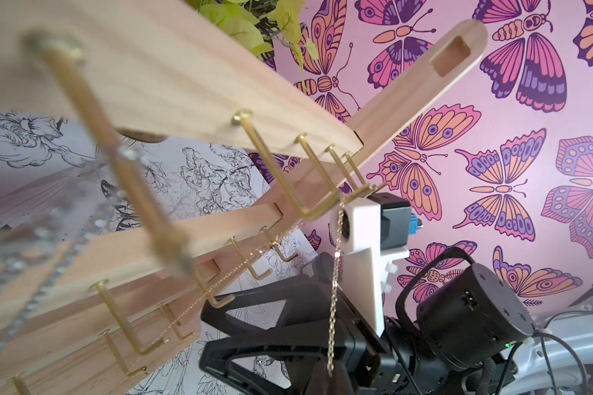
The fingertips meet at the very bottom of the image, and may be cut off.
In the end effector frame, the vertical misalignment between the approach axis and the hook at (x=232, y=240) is 4 millimeters up.
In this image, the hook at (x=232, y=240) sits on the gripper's left.
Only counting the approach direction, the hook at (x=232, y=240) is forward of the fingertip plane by 88 millimeters.
